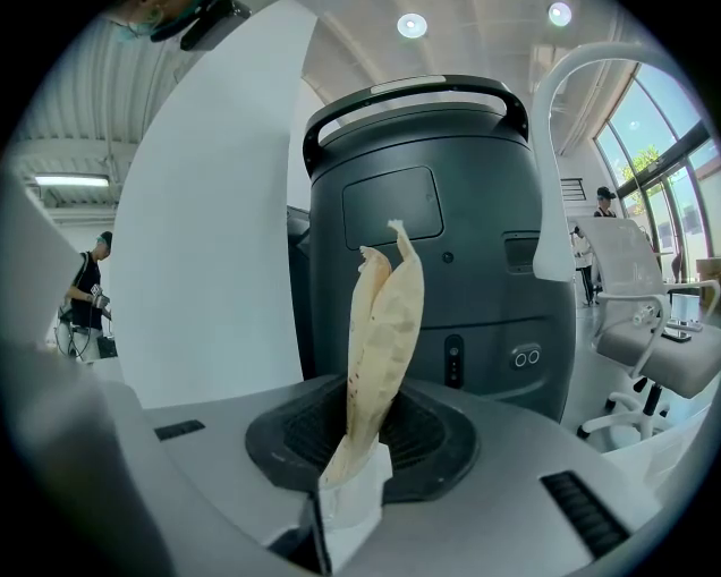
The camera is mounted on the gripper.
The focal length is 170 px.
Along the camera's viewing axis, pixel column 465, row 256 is 218 mm out.
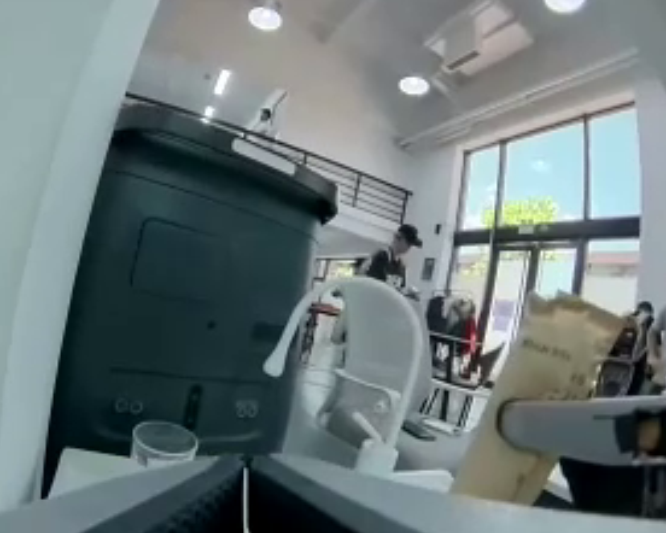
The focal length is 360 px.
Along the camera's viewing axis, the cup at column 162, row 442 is 388 mm out.
